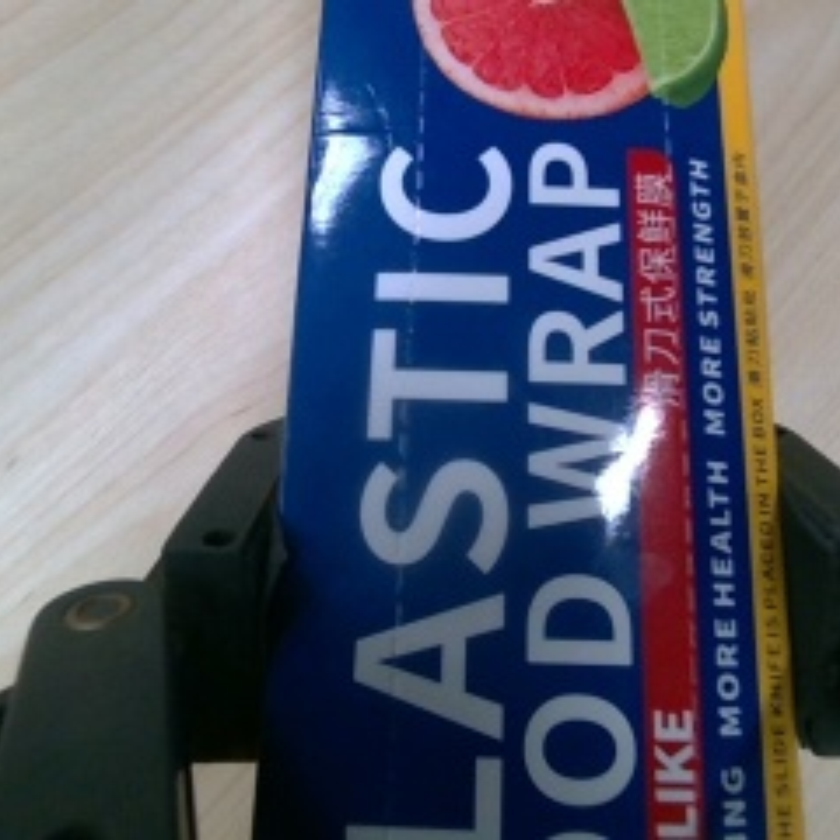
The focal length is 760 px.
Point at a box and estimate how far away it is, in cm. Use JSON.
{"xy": [533, 691], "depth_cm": 8.1}
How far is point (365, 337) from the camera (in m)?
0.093
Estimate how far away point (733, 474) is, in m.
0.087
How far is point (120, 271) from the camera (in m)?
0.157
